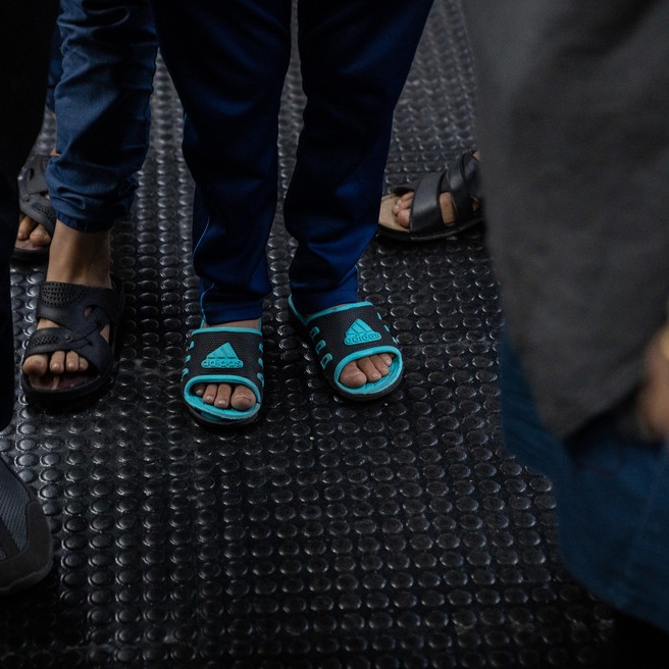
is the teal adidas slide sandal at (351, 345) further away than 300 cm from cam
No

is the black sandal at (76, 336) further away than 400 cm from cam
No

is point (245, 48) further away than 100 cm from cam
Yes

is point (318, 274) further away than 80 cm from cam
Yes

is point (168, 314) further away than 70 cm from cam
Yes

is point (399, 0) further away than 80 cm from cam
Yes

